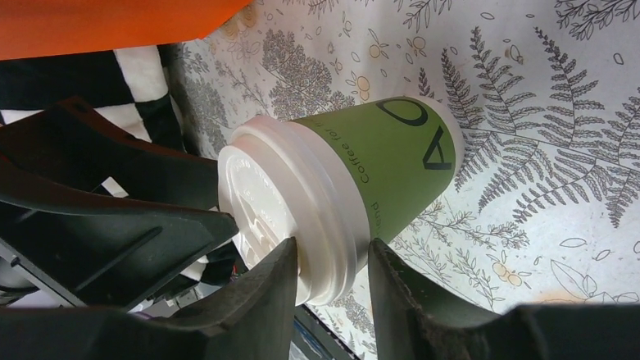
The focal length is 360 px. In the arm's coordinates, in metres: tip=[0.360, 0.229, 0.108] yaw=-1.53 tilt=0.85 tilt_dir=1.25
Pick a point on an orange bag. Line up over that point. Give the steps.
Orange bag: at (34, 27)
Where the gripper would land: (431, 181)
Error right in the picture ≈ -0.227 m
Error up in the picture ≈ 0.066 m
Picture right, in the arm's axes = (cos(yaw), sin(yaw)) = (cos(-1.53), sin(-1.53)) = (0.041, -0.999)
Picture up, in the arm's axes = (-sin(yaw), cos(yaw)) = (0.999, 0.041)
Move = error right · picture right + error up · picture up = -0.227 · (0.041, -0.999) + 0.066 · (0.999, 0.041) = (0.057, 0.229) m
Target = tip + move = (0.360, 0.229) + (0.057, 0.229) = (0.417, 0.458) m
Length of the move = √(0.057² + 0.229²) = 0.236 m
Lined up to begin with (within 0.02 m)? 0.236 ≥ 0.02, so no
